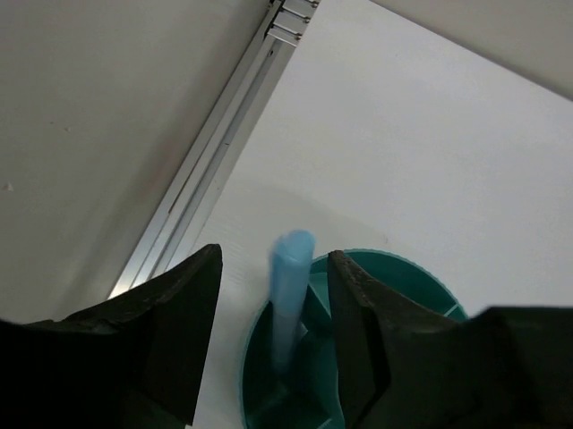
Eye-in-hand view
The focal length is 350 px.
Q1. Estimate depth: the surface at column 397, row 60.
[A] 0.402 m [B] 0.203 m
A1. [A]

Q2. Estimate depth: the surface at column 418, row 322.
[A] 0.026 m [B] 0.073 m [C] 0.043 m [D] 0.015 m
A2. [B]

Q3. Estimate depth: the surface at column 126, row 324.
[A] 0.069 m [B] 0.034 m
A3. [A]

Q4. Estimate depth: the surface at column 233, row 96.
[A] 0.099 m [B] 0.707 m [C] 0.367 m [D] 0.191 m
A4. [C]

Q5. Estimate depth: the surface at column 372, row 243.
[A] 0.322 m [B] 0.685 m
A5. [A]

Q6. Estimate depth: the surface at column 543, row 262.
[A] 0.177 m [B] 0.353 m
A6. [B]

